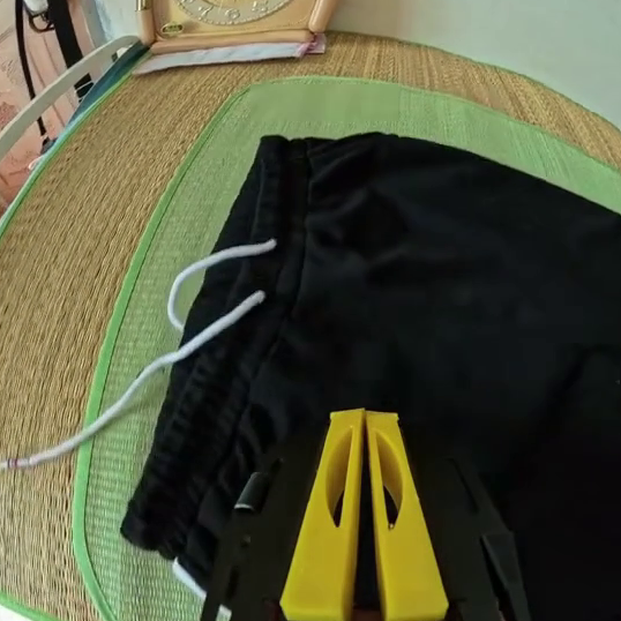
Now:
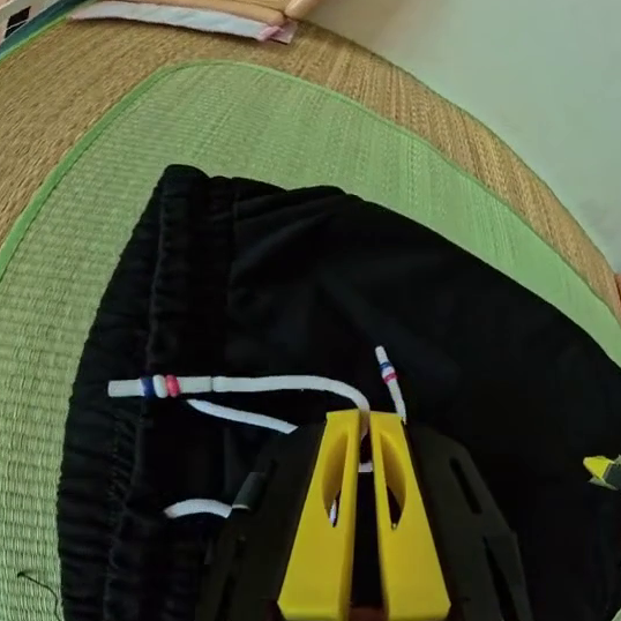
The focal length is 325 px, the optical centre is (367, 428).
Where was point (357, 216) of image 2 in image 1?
[397, 146]
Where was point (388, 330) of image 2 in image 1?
[430, 216]
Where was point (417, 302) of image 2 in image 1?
[457, 201]
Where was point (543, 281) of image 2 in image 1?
[605, 195]
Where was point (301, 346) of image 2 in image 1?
[360, 228]
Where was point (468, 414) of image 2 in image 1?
[516, 281]
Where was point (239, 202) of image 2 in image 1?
[310, 149]
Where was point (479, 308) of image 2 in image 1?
[524, 206]
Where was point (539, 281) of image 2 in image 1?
[601, 195]
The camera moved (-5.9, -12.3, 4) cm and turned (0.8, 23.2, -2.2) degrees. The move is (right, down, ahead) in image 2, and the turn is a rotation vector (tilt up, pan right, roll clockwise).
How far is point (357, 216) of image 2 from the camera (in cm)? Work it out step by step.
Match in image 1: (397, 146)
Lens distortion: too large to triangulate
Depth by eye: about 22.2 cm
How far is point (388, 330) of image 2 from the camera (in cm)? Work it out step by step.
Match in image 1: (430, 216)
Lens distortion: too large to triangulate
Depth by eye: about 23.2 cm
